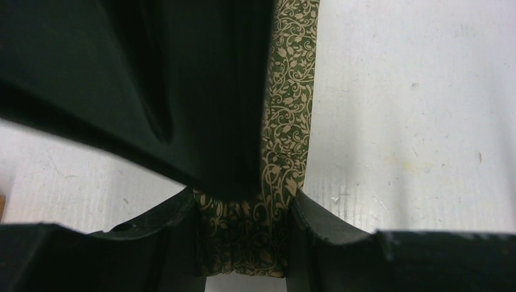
**How close are the fingertips to the fabric at (244, 226), distance-wise in mm?**
The gap is 35 mm.

